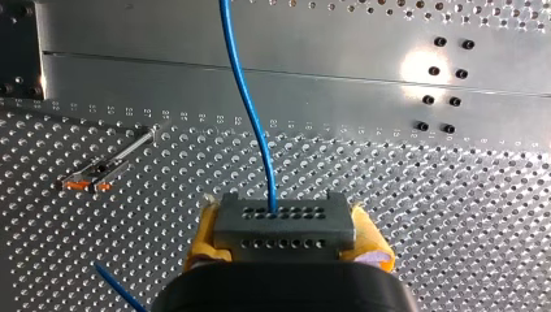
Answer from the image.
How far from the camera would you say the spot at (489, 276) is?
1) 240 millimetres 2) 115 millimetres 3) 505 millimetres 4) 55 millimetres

3) 505 millimetres

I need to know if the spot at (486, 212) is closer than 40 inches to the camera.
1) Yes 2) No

1) Yes

